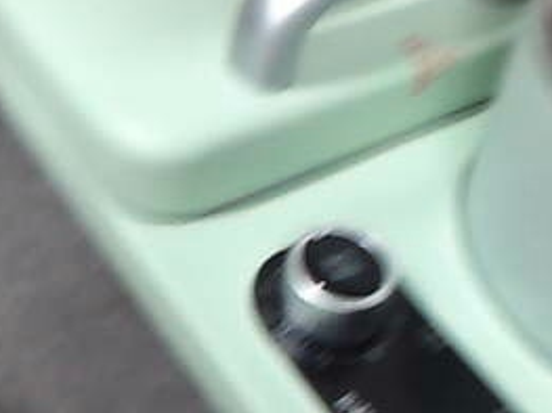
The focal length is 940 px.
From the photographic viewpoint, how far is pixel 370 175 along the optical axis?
333 millimetres

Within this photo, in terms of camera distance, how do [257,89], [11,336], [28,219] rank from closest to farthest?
[257,89] → [11,336] → [28,219]

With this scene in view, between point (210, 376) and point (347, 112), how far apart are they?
0.329ft

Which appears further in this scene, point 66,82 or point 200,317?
point 66,82

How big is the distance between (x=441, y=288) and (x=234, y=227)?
7.0cm

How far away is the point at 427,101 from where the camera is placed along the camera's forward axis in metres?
0.342

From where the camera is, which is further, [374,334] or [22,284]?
[22,284]

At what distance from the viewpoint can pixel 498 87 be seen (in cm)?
36.2

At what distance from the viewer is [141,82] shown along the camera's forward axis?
303 mm

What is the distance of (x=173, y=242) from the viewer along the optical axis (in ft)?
0.988

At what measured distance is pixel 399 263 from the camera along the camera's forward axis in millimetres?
309

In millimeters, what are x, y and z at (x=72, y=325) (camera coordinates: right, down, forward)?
(-74, 43, 340)

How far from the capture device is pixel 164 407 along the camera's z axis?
1.059ft

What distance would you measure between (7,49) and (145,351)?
0.383 ft

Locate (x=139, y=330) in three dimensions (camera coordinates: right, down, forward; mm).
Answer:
(-50, 45, 342)

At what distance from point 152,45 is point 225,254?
0.075 meters

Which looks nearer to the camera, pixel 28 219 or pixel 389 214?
pixel 389 214

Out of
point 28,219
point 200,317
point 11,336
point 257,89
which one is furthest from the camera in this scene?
point 28,219

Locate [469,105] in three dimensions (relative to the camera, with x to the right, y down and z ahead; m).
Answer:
(0.073, -0.038, 0.360)

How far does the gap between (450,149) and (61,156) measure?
139 mm

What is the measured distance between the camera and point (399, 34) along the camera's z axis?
329 millimetres

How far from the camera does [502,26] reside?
349 mm

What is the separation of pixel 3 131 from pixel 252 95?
0.473 ft
